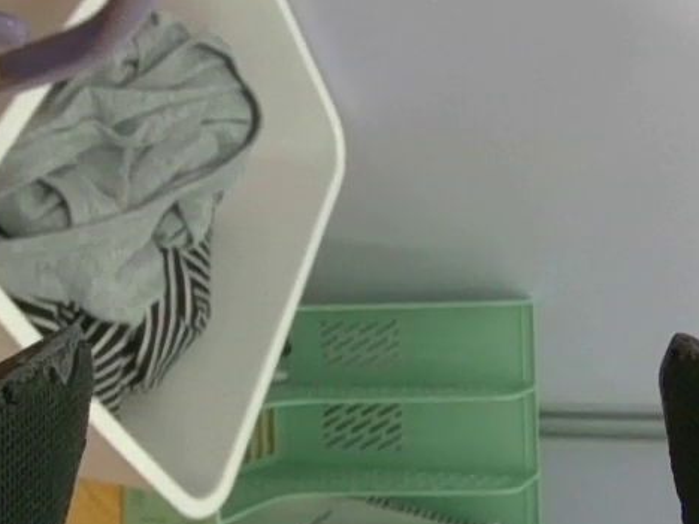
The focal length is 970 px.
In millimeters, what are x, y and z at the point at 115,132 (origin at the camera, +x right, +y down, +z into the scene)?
(-135, -76, 564)

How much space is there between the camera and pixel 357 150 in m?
0.81

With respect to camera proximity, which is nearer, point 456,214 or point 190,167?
point 190,167

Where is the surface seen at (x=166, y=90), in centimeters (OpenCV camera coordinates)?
(-10.8, -10.2, 57.5)

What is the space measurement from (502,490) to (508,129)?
0.33 m

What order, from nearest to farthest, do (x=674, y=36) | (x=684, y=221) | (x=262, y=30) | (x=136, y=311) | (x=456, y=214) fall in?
(x=136, y=311), (x=674, y=36), (x=262, y=30), (x=684, y=221), (x=456, y=214)

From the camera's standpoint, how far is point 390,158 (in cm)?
81.0

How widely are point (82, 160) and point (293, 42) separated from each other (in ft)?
0.75

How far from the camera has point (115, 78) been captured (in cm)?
56.4

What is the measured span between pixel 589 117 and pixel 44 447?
2.145 ft

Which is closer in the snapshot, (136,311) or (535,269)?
(136,311)

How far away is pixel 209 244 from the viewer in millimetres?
748

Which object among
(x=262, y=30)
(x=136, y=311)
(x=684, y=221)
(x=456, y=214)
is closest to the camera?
(x=136, y=311)

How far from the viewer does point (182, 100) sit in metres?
0.58

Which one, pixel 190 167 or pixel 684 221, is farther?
pixel 684 221

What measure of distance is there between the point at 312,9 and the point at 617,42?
0.22m

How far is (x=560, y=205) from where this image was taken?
0.81 meters

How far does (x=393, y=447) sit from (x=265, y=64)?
1.361 feet

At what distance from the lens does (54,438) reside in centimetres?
13.2

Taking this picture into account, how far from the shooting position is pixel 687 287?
2.784ft

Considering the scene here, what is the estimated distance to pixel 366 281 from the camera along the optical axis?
3.103ft

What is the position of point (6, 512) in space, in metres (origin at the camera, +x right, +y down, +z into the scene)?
(-0.040, 0.030, 0.116)

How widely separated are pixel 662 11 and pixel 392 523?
493 millimetres
